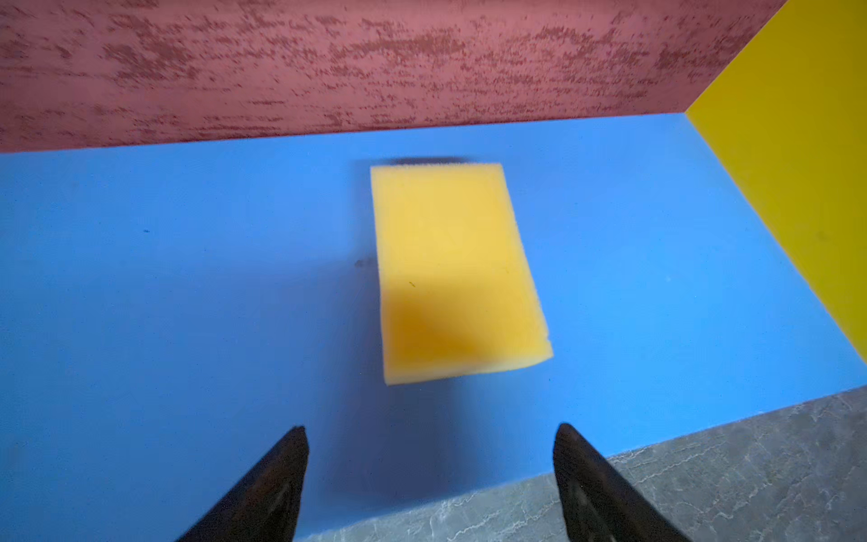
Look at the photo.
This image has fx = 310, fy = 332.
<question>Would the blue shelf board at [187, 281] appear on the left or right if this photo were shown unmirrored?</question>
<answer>left</answer>
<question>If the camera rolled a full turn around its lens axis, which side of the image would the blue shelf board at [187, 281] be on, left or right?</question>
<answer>left</answer>
